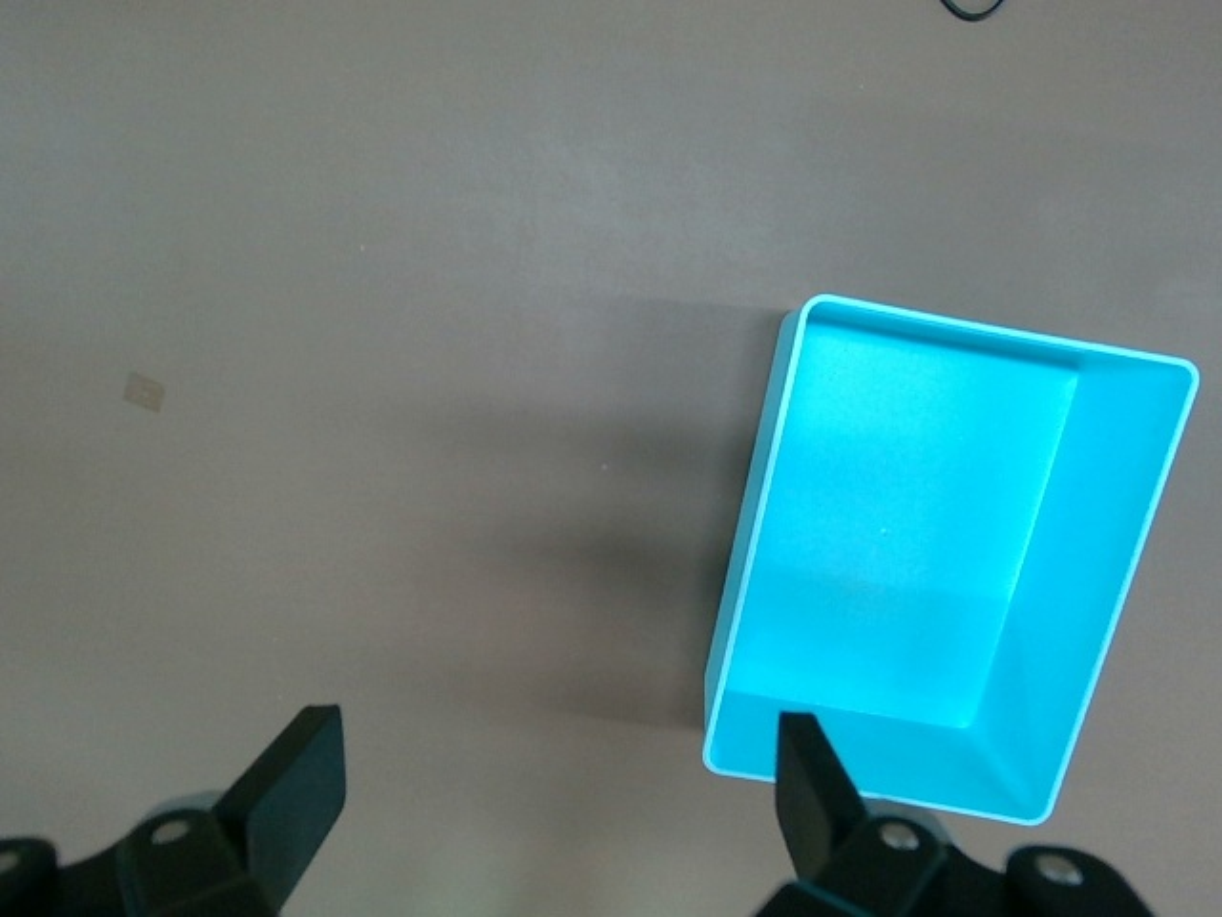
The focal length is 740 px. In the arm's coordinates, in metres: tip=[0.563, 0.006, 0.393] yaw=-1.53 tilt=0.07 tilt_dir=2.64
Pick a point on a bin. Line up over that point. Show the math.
Bin: at (1129, 574)
Spot straight below the gripper: (615, 448)
Offset right in the image ≈ 0.322 m
Offset up in the image ≈ -0.066 m
Image right, in the arm's axes = (cos(yaw), sin(yaw)) = (cos(-1.53), sin(-1.53)) = (0.041, -0.999)
Image up, in the arm's axes = (-sin(yaw), cos(yaw)) = (0.999, 0.041)
Move = offset right × image right + offset up × image up = 0.322 × (0.041, -0.999) + (-0.066) × (0.999, 0.041) = (-0.053, -0.324) m
Goal = tip + move = (0.563, 0.006) + (-0.053, -0.324) = (0.510, -0.318) m
Length of the move = √((-0.053)² + (-0.324)²) = 0.328 m
Lined up before moving (within 0.02 m)? 0.328 ≥ 0.02, so no
